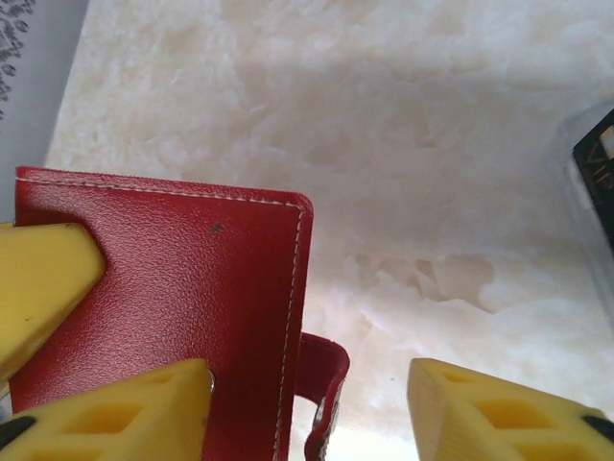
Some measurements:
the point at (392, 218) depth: 21.9 cm
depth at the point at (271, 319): 9.9 cm
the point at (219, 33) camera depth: 33.1 cm
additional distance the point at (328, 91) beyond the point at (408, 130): 3.5 cm
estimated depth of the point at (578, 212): 17.1 cm
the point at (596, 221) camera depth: 16.7 cm
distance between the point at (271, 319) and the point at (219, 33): 31.3 cm
